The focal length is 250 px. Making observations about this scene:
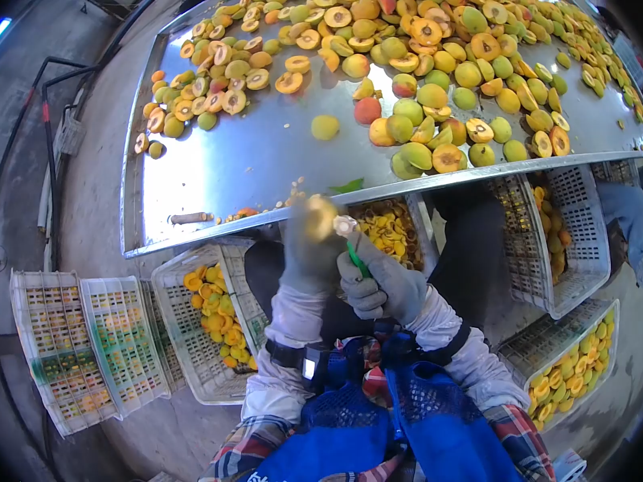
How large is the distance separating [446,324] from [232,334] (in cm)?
82.0

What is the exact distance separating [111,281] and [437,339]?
955 millimetres

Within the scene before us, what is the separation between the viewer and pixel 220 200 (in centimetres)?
53.2

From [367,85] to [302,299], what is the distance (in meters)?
0.429

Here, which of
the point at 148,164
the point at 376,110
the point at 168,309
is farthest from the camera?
the point at 168,309

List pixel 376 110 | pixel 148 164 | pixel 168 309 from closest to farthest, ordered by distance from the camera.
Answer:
1. pixel 376 110
2. pixel 148 164
3. pixel 168 309

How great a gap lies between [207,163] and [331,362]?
0.539 meters

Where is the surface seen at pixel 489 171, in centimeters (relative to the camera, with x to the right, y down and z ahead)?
(30.3, -12.3, 35.2)

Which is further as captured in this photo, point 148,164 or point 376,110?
point 148,164

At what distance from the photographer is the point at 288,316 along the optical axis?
325mm

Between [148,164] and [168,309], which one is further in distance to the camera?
[168,309]

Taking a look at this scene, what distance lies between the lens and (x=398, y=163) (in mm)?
417

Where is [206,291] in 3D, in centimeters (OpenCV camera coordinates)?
(-42.2, 18.7, 82.6)

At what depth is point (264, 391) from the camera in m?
0.296

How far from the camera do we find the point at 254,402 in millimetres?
276

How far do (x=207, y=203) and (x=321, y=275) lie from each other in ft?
1.191

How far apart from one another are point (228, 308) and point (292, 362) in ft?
1.996

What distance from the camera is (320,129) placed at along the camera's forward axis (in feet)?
1.515

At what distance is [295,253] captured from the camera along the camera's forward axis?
0.343 m

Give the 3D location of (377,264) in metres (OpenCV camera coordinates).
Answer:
(0.068, 0.028, 0.295)

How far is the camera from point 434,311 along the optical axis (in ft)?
0.985

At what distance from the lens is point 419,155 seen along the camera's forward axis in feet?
1.251
